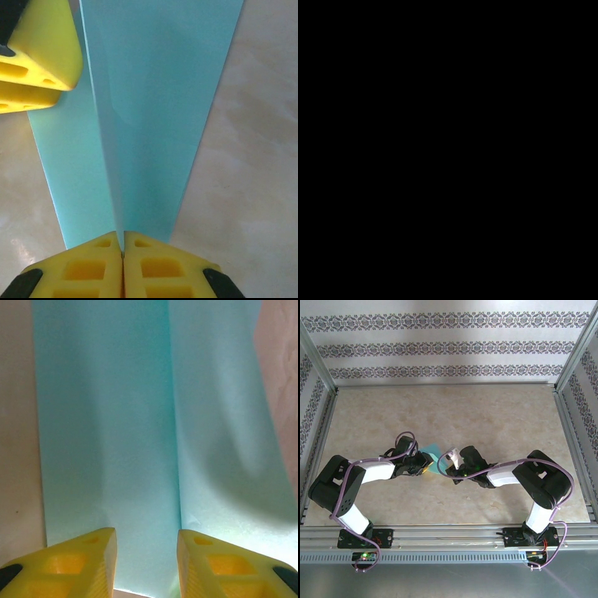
> How far forward along the approach axis does the plane at column 160, row 111 sit relative to the gripper's fingertips? Give it in centimeters.
4.3 centimetres.
> Up or down, going by the wrist camera, to point the end effector at the plane at column 160, row 111?
Direction: up.
> What's the sideways correction so the jaws line up with the plane at column 160, row 111? Give it in centimeters.
Maybe 1.7 centimetres to the right.
